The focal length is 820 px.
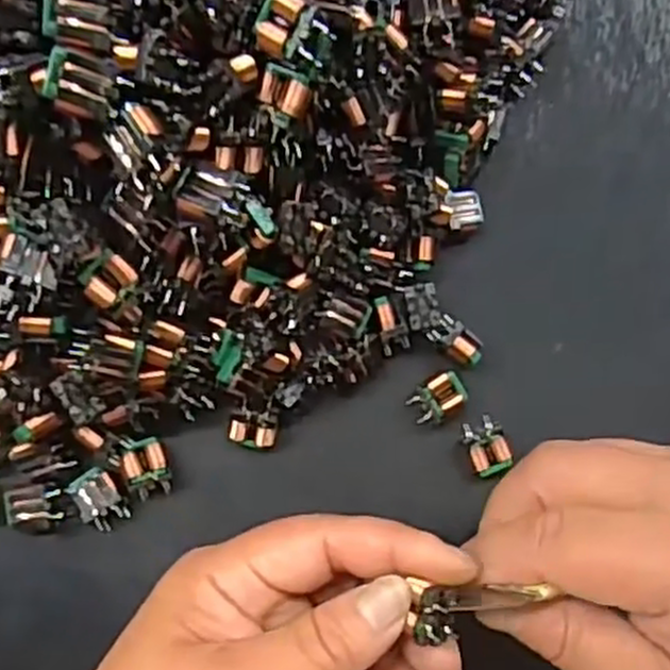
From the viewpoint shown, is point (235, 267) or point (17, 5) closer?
point (17, 5)

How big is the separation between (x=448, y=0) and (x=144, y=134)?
10.8 centimetres

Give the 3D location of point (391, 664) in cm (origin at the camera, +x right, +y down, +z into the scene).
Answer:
(1.6, 9.5, 22.6)

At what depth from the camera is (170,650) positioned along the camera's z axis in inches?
8.24

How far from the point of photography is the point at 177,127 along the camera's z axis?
0.222 meters

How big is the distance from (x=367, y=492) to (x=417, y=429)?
0.029m

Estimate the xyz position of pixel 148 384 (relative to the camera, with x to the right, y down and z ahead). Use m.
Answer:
(-0.059, 0.016, 0.266)

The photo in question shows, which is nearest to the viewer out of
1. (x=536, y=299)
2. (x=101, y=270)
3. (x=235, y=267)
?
(x=101, y=270)

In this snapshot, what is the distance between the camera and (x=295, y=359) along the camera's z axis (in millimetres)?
272

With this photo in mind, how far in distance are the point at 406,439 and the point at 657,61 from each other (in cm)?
17.0

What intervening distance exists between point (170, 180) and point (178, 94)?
22 mm

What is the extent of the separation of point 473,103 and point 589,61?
0.067 meters

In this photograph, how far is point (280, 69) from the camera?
236 millimetres

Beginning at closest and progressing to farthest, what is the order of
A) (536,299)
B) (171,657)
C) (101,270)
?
(171,657)
(101,270)
(536,299)

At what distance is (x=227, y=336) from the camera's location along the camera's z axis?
0.888 feet

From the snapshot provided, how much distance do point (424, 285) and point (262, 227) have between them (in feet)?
0.197

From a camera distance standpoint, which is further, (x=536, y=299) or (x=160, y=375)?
(x=536, y=299)

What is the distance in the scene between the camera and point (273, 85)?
0.237 m

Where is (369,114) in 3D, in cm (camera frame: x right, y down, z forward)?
(1.1, -6.5, 25.1)

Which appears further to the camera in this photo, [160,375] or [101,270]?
[160,375]

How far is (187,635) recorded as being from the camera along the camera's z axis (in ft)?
0.694

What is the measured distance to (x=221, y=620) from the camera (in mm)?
215

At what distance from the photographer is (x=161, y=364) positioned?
265mm
